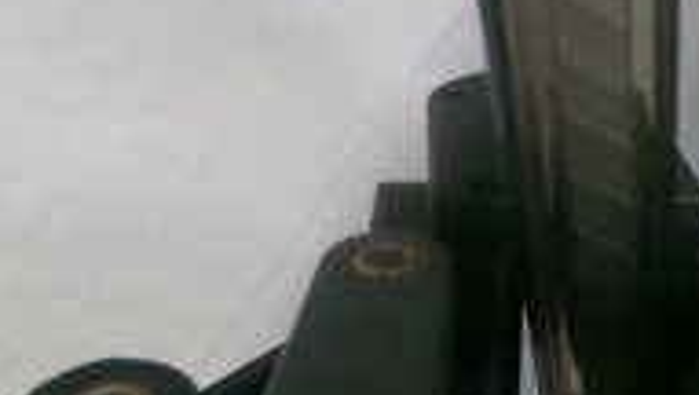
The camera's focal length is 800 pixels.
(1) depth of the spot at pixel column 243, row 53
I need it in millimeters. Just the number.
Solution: 199
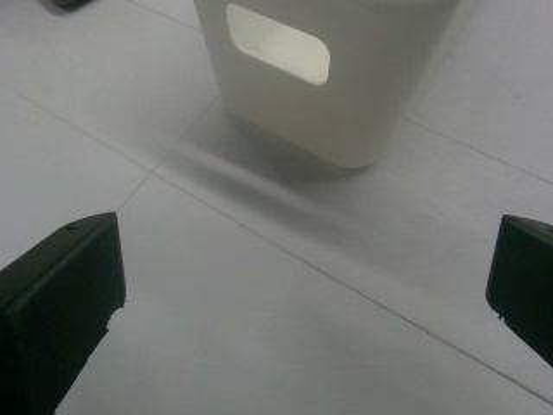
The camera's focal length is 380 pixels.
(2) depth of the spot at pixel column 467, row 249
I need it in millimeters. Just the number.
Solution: 165
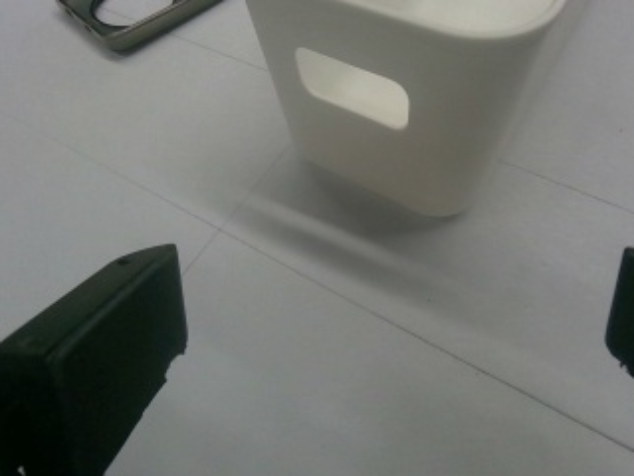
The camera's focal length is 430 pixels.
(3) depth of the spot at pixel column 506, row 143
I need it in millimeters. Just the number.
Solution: 199
